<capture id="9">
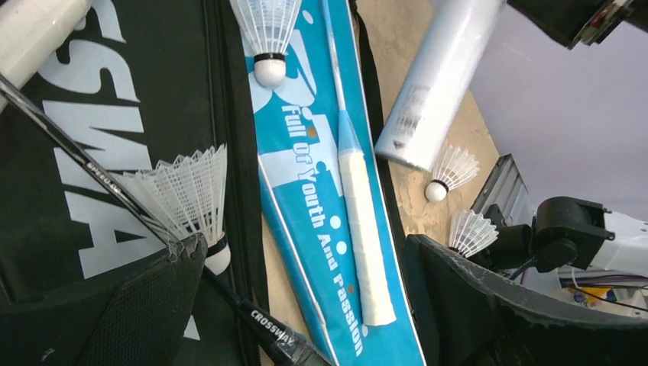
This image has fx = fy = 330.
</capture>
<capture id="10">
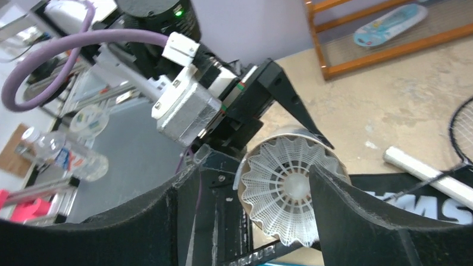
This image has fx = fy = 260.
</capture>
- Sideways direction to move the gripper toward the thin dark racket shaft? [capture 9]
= left
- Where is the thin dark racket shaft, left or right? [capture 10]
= right
